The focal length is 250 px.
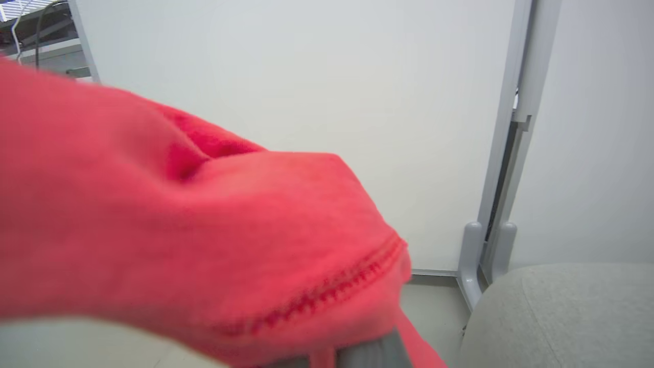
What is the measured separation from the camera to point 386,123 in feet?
1.810

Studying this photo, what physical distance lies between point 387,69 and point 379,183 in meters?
0.255

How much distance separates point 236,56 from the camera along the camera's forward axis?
547mm

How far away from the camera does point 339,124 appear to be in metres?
0.570

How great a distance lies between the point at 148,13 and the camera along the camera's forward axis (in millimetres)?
539

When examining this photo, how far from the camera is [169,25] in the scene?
54.3cm

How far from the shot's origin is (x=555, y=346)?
245mm

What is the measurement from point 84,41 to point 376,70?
2.377ft

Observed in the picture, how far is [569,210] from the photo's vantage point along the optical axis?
556mm

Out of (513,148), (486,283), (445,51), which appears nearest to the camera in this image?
(445,51)

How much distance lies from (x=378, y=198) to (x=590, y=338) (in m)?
0.434

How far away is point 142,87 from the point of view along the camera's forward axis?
24.26 inches

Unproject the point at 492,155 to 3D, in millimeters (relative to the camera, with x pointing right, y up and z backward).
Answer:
(369, 60, -539)

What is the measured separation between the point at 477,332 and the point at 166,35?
2.754ft

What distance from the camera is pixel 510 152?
53.4 cm

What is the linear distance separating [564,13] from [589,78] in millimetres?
132

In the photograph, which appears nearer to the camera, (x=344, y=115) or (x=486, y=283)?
(x=344, y=115)

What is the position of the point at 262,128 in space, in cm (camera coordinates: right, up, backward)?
(-15.1, 13.2, -60.5)

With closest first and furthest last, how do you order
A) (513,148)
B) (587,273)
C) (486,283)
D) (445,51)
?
(587,273) → (445,51) → (513,148) → (486,283)

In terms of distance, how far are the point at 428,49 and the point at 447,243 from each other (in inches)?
18.54

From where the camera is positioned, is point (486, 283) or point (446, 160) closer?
point (446, 160)

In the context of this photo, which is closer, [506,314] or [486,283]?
[506,314]

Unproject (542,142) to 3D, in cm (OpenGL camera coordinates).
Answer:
(45.8, 8.5, -50.9)
